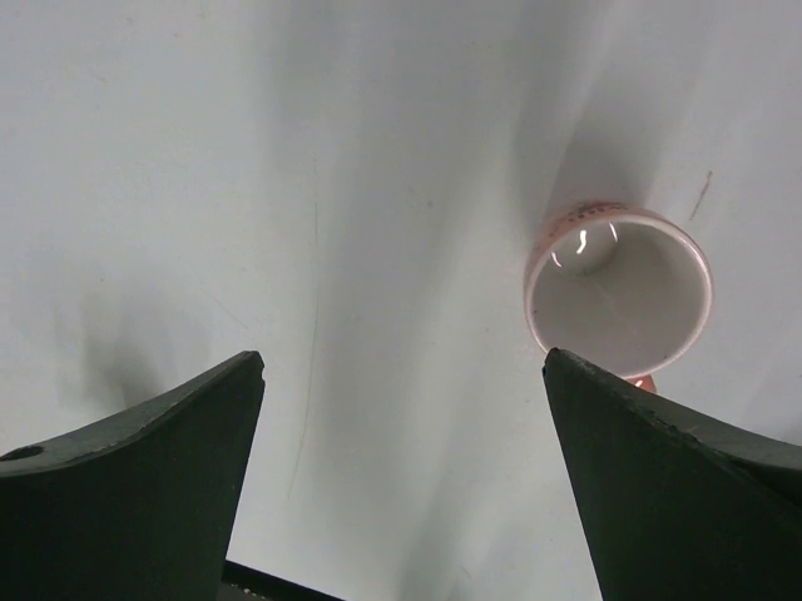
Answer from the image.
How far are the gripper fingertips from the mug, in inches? 5.7 in
